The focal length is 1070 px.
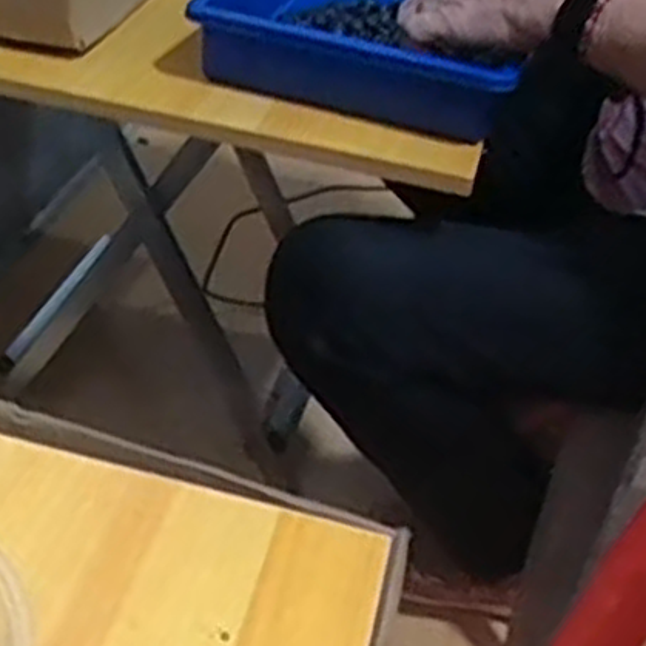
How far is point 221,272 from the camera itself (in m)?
1.368

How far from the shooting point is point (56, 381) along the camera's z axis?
122.2 centimetres

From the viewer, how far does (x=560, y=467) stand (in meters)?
0.914

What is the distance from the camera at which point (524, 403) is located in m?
0.848

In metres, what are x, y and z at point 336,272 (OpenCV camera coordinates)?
(0.009, -0.038, 0.796)

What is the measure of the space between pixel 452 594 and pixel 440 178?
0.481 m

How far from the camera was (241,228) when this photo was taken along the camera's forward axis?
1.326 meters

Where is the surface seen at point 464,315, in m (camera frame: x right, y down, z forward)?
(0.107, -0.006, 0.826)

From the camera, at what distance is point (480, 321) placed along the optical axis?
0.828 meters

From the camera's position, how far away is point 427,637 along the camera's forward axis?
3.316ft

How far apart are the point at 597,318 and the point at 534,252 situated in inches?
3.06

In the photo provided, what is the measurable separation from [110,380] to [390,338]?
0.540m

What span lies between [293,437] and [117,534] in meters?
0.783

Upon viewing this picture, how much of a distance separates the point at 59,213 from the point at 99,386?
0.410 meters

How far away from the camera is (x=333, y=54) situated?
76.2cm

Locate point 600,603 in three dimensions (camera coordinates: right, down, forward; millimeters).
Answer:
(186, 189, 750)

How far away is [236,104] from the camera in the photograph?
0.769 metres

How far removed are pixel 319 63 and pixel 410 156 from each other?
0.321ft
